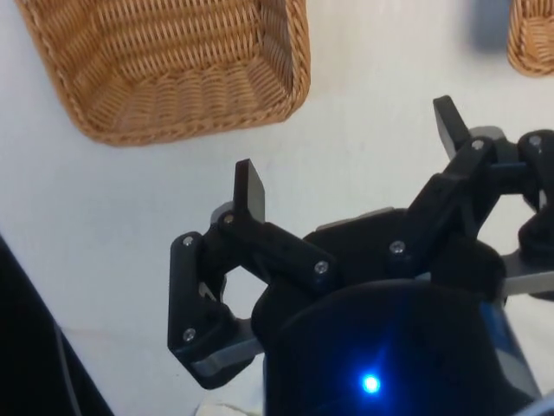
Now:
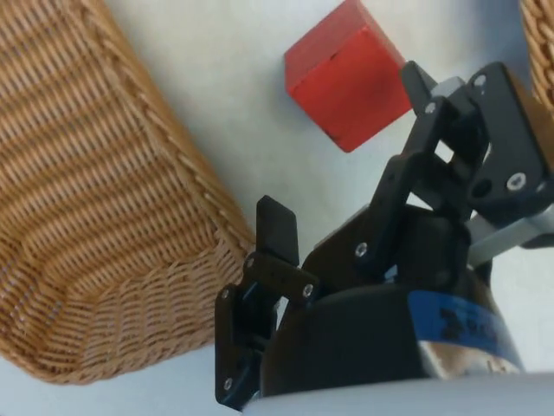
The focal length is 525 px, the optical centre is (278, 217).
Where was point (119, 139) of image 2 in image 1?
out of view
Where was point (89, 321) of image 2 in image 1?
[128, 99]
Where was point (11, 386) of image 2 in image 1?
[10, 166]
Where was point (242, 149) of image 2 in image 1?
out of view
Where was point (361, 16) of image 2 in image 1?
out of view
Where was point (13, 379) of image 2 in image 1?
[16, 158]
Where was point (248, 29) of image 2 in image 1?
out of view
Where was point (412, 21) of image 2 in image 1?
out of view
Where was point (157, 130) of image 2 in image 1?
out of view
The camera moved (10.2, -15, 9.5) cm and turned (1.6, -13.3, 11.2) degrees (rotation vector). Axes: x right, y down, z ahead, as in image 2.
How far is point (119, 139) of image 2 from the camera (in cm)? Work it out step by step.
In image 1: out of view, so can't triangulate
Depth by eye ≈ 31.9 cm
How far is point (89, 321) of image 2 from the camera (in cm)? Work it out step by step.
In image 1: (128, 99)
Lens distortion: small
Without the rotation = (128, 99) rotated by (-1.6, 13.3, -11.2) degrees = (236, 137)
Shift in y = 137 - 321 = -184 px
Pixels from centre = 137 - 217 = -80 px
Depth = (focal length × move down - pixels from centre × move ahead) / shift = (525 × (-15) - (-80) × 9.5) / (-184) = (-7875 - (-760)) / (-184) = -7115 / (-184) = 38.7 cm
